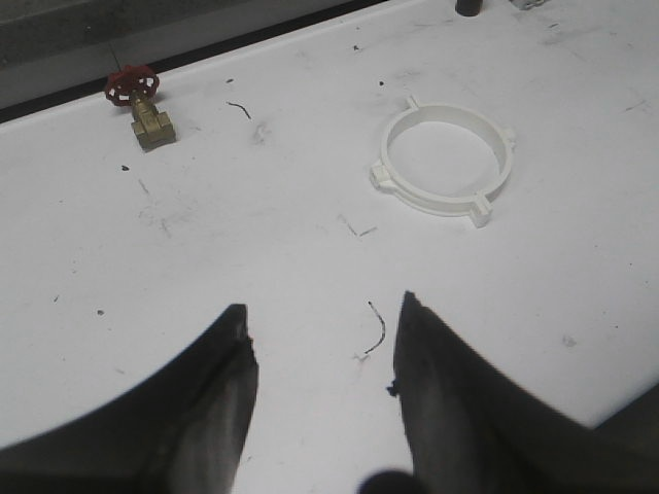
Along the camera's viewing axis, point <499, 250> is 0.420 m out.
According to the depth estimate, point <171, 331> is 0.376 m from the camera.
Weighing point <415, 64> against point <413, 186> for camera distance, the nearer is point <413, 186>.
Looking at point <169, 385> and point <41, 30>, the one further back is point <41, 30>.
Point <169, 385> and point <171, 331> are 0.313 m apart.
